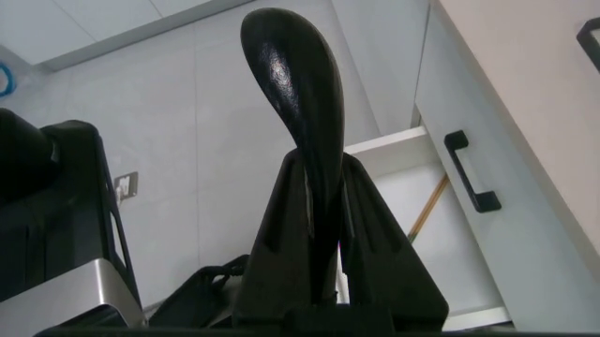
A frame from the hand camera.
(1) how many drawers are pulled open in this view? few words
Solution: Just one
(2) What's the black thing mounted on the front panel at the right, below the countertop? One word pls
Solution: Handle
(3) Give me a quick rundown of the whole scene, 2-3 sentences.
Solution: The camera is tilted and looks down past black gripper parts at a pale tiled floor and light-coloured cabinets. A white drawer is pulled out, with a thin brownish stick-like item inside. Some black and silver equipment is at the left edge.
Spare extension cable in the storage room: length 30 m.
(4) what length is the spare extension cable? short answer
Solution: 30 m
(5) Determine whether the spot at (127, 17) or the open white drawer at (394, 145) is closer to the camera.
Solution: That's the open white drawer at (394, 145).
